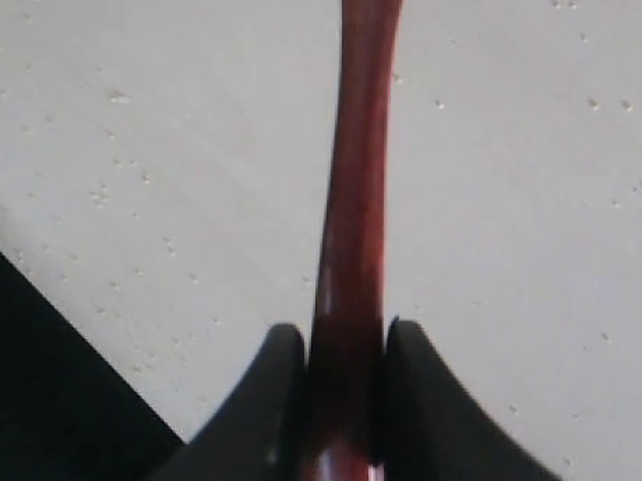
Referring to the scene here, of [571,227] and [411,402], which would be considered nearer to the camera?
[411,402]

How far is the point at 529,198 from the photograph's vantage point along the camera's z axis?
0.770 feet

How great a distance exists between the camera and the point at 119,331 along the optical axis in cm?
30.5

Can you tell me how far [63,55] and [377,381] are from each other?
20.4 cm

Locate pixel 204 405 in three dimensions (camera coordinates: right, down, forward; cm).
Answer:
(-5.1, 7.1, 30.9)

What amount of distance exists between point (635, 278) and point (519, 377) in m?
0.057

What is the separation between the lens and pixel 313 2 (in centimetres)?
22.8

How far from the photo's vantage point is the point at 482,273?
0.250m

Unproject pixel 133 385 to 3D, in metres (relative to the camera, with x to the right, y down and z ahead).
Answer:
(-0.083, 0.064, 0.315)

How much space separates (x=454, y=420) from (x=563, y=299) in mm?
174

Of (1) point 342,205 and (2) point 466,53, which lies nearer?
(1) point 342,205

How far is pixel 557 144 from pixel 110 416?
23.0 centimetres

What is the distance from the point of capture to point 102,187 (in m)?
0.279

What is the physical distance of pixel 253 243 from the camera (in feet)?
0.887

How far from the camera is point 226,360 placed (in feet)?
0.973

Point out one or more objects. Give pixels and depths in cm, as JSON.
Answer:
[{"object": "spoon handle", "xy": [357, 165], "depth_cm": 11.3}]

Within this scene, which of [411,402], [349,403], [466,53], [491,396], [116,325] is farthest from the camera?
[116,325]

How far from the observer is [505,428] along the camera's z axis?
27.3 cm
